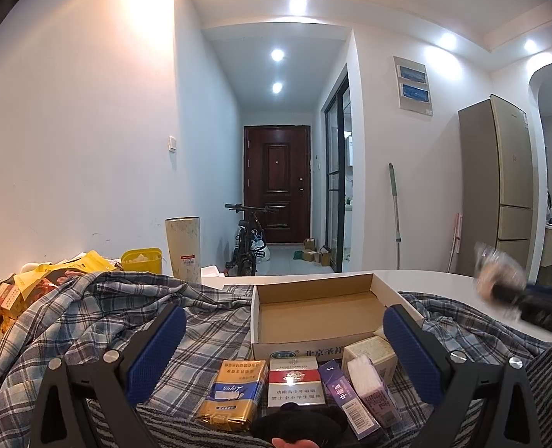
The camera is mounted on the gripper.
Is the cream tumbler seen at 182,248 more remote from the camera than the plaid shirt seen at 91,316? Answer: Yes.
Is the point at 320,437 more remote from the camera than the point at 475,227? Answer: No.
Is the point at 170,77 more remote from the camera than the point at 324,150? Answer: No.
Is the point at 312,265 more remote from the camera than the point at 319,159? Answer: No.
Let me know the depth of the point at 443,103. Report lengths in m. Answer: 1.44
